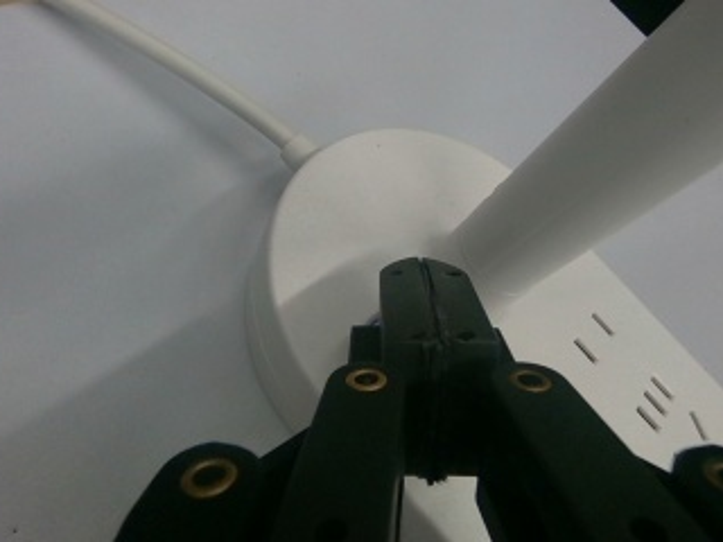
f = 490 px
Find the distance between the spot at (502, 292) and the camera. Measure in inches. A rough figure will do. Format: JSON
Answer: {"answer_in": 4}
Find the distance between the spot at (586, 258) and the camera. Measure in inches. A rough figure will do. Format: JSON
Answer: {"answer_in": 6}
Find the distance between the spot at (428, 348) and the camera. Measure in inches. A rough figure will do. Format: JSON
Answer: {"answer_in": 3}
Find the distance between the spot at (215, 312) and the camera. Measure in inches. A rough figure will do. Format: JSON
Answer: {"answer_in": 5}
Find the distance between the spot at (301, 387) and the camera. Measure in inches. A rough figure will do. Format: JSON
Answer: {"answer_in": 4}
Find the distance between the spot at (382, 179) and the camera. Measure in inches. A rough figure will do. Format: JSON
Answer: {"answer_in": 5}
